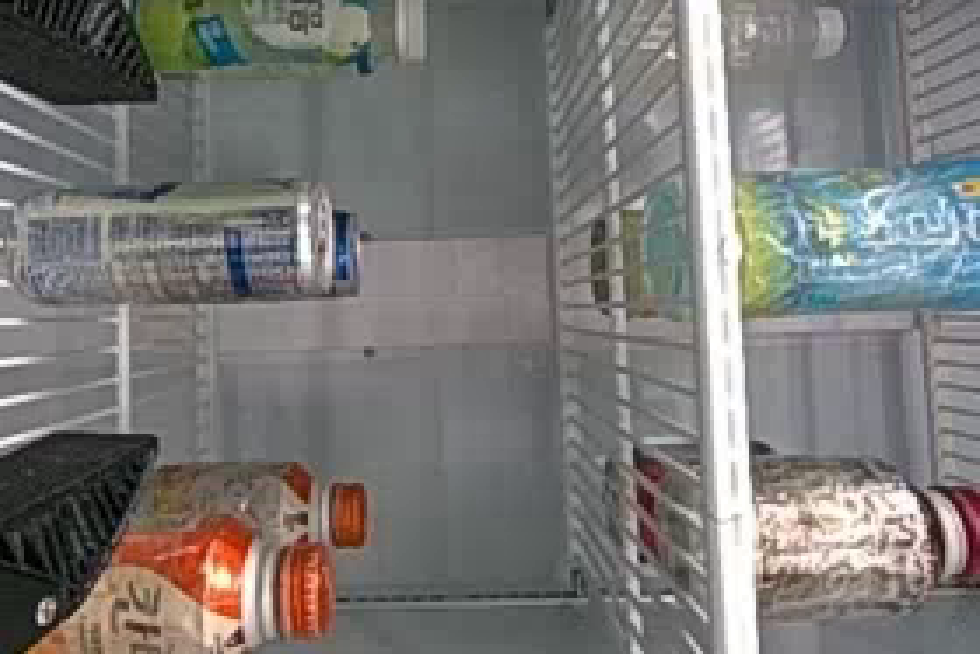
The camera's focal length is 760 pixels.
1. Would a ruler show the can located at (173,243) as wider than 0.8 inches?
Yes
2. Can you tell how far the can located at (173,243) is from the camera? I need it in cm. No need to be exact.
The can located at (173,243) has a depth from the camera of 32 centimetres.
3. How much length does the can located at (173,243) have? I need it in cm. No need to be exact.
The length of the can located at (173,243) is about 14 centimetres.
